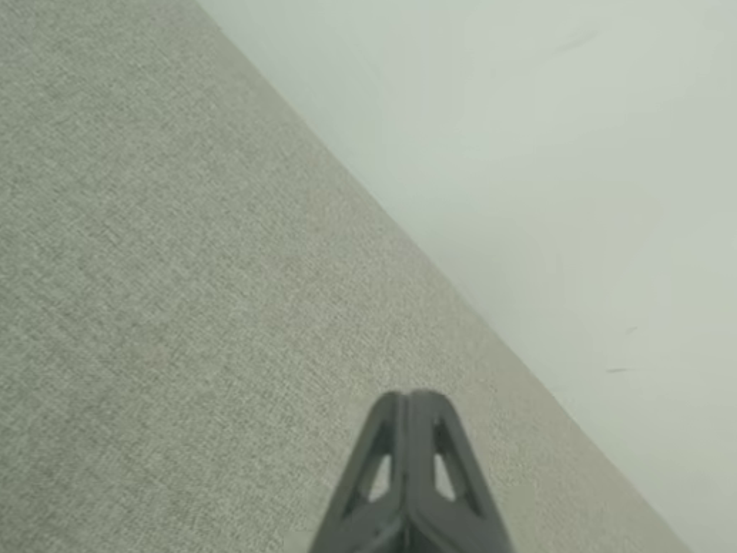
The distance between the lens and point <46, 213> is two hundred two millimetres.
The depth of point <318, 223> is three hundred seventeen millimetres.
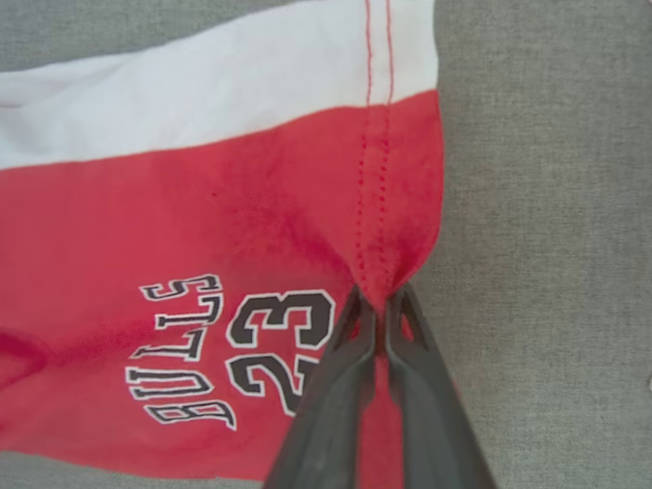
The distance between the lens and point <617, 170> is one hundred twenty-three millimetres.
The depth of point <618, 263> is one hundred twenty-six millimetres.
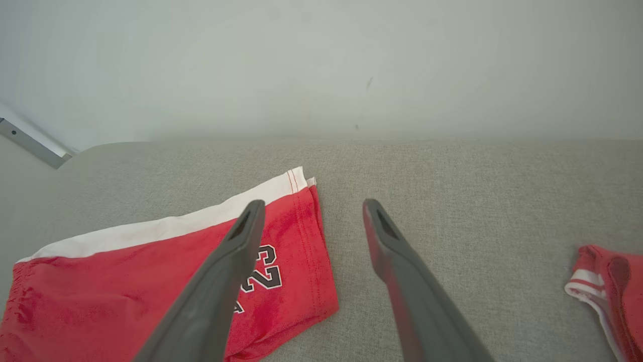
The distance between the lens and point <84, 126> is six hundred fifty millimetres.
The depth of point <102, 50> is four hundred twenty-six millimetres.
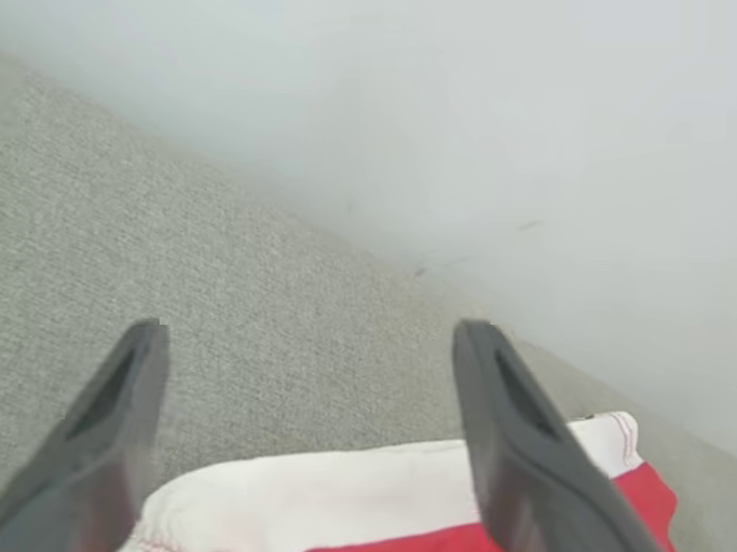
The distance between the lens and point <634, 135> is four hundred eighty-three millimetres.
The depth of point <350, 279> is three hundred thirty-eight millimetres.
